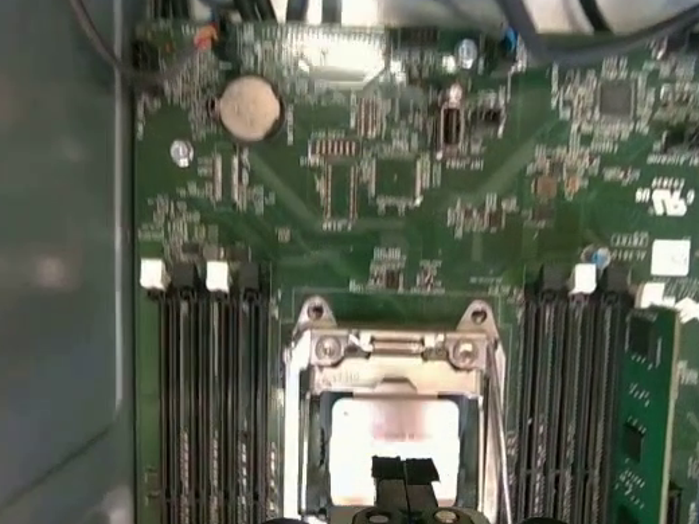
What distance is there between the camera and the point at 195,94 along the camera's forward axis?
0.184 m

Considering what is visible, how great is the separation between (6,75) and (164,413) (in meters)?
0.115

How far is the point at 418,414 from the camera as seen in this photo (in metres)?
0.178

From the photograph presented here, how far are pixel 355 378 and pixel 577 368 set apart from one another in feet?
0.254

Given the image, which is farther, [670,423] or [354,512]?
[670,423]

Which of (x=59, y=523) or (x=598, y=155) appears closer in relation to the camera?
(x=59, y=523)

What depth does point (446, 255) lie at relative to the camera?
0.183 metres

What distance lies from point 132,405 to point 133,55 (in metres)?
0.118

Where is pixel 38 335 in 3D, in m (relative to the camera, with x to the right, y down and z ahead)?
(-0.080, 0.019, 0.139)

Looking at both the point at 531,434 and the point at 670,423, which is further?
the point at 531,434

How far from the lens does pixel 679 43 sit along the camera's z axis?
0.177 m

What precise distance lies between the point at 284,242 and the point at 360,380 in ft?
0.177

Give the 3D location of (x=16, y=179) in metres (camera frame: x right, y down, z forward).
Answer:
(-0.079, -0.020, 0.129)

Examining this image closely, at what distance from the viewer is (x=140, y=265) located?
18.6 cm

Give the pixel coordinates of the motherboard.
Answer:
(348,230)

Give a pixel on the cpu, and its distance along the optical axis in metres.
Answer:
[387,429], 0.178 metres

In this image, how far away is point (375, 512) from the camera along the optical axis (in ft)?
0.385

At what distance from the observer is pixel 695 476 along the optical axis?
18.4 cm

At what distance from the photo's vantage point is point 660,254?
180 mm
